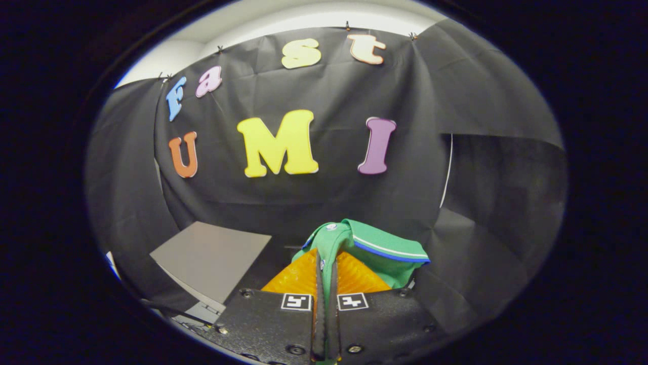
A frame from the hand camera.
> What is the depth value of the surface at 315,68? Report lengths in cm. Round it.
about 54 cm
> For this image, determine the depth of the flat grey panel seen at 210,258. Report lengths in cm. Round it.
about 30 cm
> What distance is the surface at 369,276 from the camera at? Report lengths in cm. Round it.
about 9 cm
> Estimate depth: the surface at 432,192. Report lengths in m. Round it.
about 0.66 m
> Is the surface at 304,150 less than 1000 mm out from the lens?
yes
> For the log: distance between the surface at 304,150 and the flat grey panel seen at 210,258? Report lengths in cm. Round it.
about 58 cm
